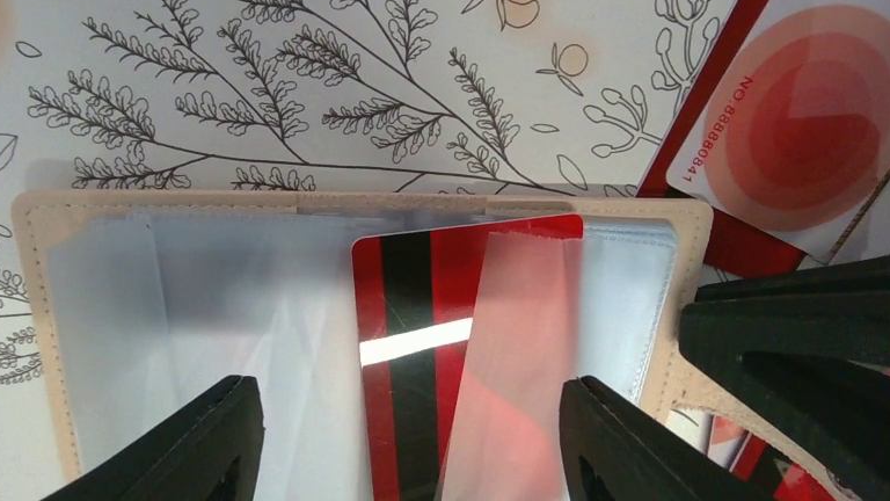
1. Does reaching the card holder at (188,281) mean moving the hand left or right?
I'm going with left.
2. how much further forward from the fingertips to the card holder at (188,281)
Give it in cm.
Approximately 2.8 centimetres.
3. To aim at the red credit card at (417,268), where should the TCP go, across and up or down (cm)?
Move the gripper 0.1 centimetres to the right and 1.4 centimetres up.
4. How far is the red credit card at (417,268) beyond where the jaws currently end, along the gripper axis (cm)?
2.7 centimetres along the approach axis.
